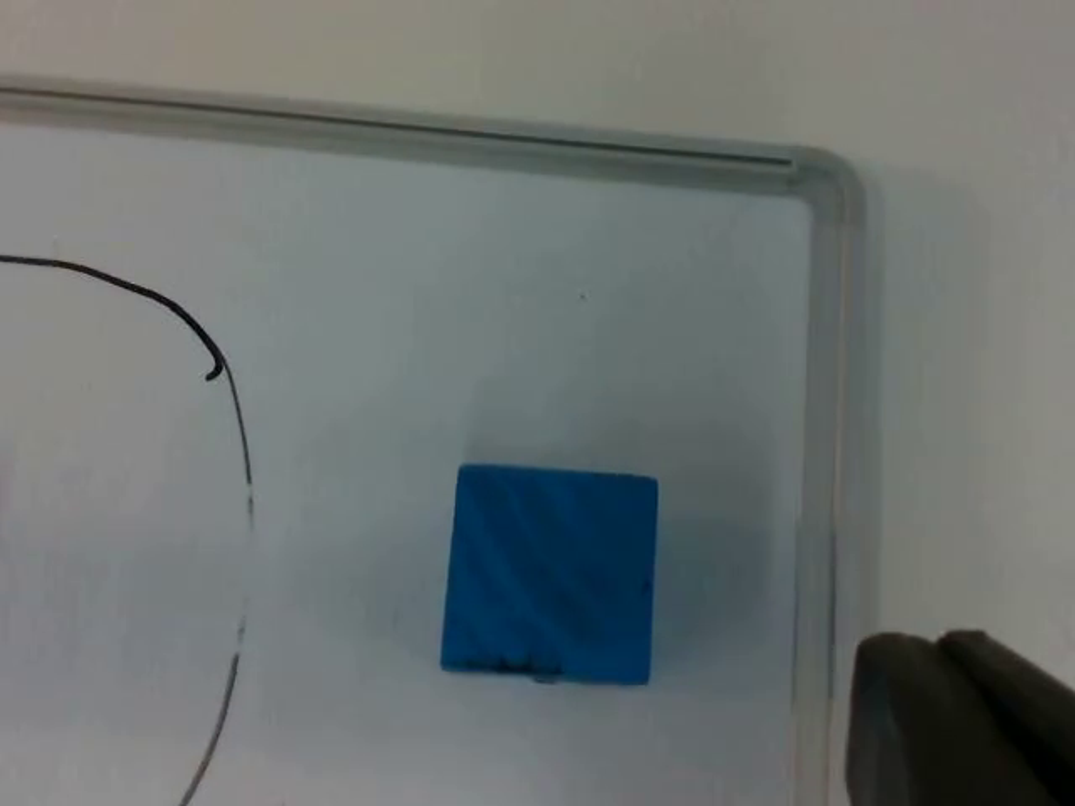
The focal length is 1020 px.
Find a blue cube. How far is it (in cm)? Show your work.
Pixel: (551, 575)
Edges: (544, 681), (559, 471)
Span in the image = √((559 - 544)² + (681 - 471)²) = 211 px
Real span ≈ 4.9 cm
Depth = focal length × real span / span in the image = 1020 × 4.9 / 211 = 23.7 cm
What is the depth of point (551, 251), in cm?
31.7
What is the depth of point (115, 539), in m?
0.295
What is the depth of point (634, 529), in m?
0.244
